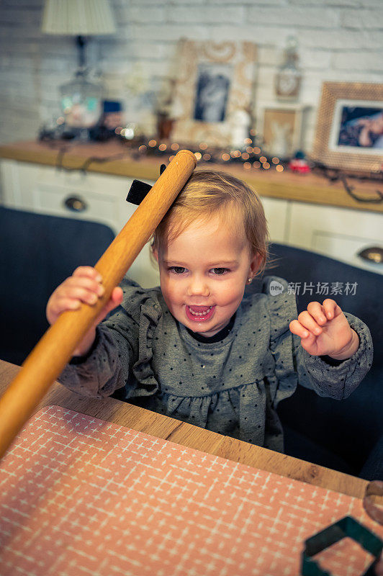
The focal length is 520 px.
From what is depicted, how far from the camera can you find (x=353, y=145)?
5.64 feet

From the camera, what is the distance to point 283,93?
75.3 inches

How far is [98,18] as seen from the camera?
1979 millimetres

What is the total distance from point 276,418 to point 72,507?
0.50 metres

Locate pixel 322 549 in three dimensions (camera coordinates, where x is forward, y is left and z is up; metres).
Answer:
(0.49, -0.12, -0.25)

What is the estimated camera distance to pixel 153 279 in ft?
3.18

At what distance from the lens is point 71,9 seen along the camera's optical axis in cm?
195

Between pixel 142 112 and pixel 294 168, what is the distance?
0.87 meters

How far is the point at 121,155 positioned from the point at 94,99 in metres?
0.38

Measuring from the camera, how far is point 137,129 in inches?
80.2

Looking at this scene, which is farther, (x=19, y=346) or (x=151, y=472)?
(x=19, y=346)

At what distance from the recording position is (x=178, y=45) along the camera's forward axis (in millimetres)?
2078

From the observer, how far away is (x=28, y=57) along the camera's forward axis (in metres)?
2.49

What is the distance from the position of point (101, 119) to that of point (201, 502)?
1.92 m

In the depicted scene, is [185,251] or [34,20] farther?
[34,20]

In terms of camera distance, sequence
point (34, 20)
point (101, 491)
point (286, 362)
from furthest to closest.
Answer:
point (34, 20)
point (286, 362)
point (101, 491)

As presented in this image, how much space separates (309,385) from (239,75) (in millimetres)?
1423

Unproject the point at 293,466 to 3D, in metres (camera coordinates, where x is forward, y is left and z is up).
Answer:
(0.60, -0.12, -0.21)

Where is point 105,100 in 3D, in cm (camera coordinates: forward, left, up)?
(227, 38, 82)

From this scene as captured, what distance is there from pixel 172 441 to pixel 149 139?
1.60 m

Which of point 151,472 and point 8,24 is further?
point 8,24

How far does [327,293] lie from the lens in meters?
0.93

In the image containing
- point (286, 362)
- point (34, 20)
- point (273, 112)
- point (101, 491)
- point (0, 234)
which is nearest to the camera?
point (101, 491)
